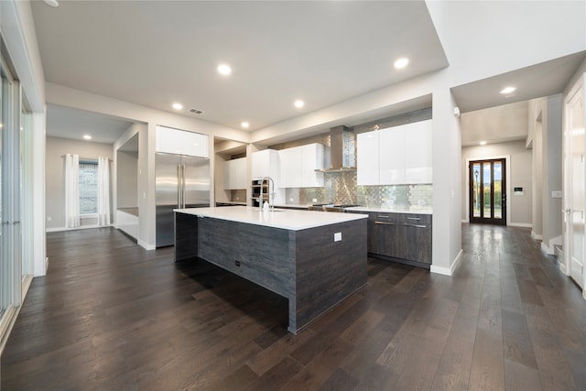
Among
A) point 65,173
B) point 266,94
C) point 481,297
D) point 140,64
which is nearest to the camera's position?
point 481,297

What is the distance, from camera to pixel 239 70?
10.3 feet

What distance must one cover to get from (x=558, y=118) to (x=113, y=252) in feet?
27.4

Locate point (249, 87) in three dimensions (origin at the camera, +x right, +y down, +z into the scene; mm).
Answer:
(-664, -1649, 3621)

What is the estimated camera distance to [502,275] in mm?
3076

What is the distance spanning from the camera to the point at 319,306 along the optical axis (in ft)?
6.89

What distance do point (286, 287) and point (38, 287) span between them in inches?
114

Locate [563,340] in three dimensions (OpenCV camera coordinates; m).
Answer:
(1.98, 1.06, 1.74)

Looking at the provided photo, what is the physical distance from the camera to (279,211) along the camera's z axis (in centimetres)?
334

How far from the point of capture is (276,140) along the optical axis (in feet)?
19.6

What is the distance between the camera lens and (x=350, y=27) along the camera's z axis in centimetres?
232

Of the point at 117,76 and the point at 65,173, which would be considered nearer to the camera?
the point at 117,76

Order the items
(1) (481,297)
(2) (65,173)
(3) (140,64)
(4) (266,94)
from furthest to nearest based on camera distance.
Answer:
1. (2) (65,173)
2. (4) (266,94)
3. (3) (140,64)
4. (1) (481,297)

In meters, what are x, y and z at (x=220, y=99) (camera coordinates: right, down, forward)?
(-1.25, -1.65, 4.07)

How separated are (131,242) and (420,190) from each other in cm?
609

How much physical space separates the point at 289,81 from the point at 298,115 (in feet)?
5.08

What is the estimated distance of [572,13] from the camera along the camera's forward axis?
93.4 inches

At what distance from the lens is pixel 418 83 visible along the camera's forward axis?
3314 mm

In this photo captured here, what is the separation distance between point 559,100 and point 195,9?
227 inches

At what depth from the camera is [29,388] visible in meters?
1.32

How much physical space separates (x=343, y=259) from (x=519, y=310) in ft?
5.33

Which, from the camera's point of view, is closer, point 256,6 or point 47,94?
point 256,6

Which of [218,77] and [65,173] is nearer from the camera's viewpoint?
[218,77]
